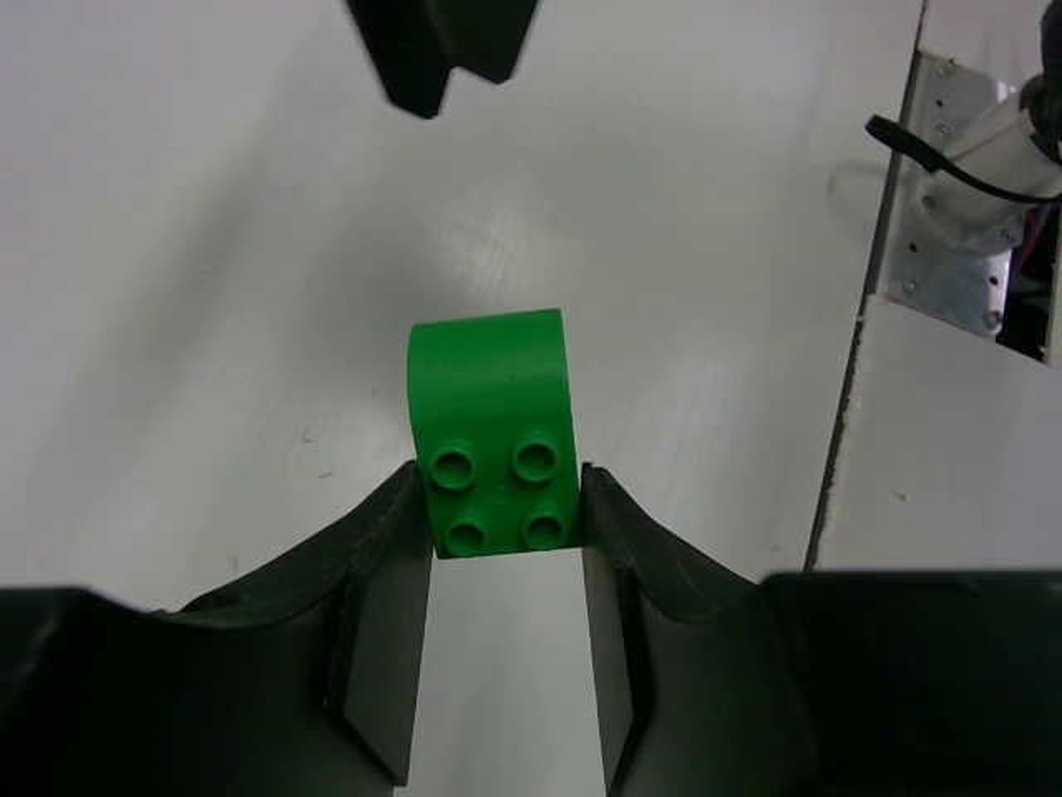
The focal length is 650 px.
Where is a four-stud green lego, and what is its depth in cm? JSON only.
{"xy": [488, 377], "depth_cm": 12.4}
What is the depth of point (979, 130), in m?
0.391
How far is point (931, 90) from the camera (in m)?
0.462
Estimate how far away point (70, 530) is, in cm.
30.9
